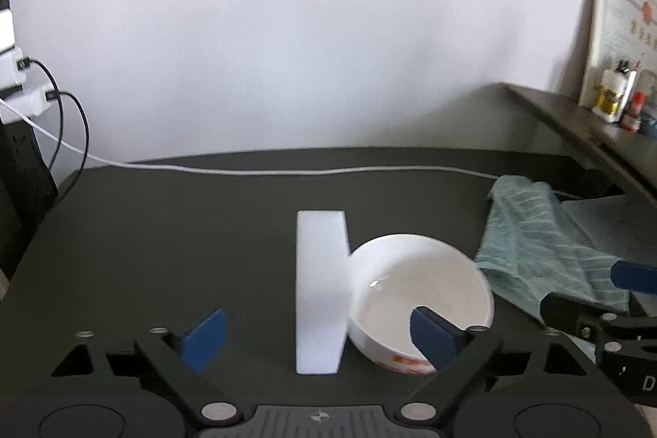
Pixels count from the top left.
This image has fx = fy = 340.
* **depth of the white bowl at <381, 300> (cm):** 26.0
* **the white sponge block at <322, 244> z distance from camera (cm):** 19.5
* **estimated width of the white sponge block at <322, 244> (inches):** 1.2
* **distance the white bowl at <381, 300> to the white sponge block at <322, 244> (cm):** 9.3
